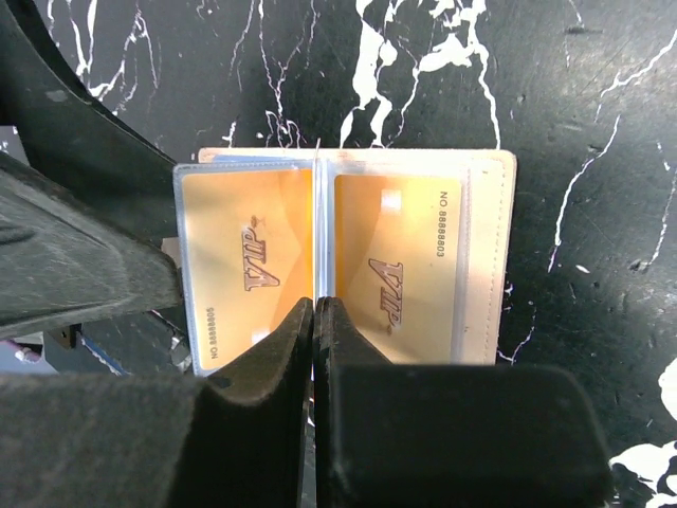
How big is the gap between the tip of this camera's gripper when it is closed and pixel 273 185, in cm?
4.7

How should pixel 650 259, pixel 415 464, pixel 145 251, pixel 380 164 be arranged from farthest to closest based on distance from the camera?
1. pixel 380 164
2. pixel 650 259
3. pixel 145 251
4. pixel 415 464

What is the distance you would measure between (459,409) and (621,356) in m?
0.142

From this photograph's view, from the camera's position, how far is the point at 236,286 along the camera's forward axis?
15.5cm

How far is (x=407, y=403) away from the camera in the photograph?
0.106 feet

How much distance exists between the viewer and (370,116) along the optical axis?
0.170 meters

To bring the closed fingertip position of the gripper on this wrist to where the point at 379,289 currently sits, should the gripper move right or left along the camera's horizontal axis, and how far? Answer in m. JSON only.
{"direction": "right", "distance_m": 0.025}

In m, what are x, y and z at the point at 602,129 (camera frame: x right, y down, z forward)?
(0.084, -0.041, 0.131)

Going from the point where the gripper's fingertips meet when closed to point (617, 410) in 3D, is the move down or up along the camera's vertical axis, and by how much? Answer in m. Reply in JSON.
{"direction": "down", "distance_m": 0.037}

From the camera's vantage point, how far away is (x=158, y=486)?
0.028 metres

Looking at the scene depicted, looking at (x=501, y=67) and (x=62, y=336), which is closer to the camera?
(x=501, y=67)

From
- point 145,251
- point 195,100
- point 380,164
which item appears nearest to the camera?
point 145,251

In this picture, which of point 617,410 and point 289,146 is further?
point 289,146

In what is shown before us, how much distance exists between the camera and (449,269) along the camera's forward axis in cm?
15.9

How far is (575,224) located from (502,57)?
62 mm

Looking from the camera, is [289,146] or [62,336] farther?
[62,336]

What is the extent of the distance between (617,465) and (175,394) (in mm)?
176

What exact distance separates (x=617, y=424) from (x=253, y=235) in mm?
148

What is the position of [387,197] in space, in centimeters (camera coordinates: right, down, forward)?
(1.9, -2.4, 16.5)

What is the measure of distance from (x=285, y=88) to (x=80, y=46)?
16.7cm

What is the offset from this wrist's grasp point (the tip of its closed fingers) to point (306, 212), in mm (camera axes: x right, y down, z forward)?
(-5, -35, 17)

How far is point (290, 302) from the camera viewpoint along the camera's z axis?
16.7 cm

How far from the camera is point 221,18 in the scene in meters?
0.199

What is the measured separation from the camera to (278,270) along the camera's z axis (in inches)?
6.42

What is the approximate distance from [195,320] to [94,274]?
0.184ft

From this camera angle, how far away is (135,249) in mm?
99

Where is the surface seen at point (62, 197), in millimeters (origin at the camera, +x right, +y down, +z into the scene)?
(-63, -14, 94)
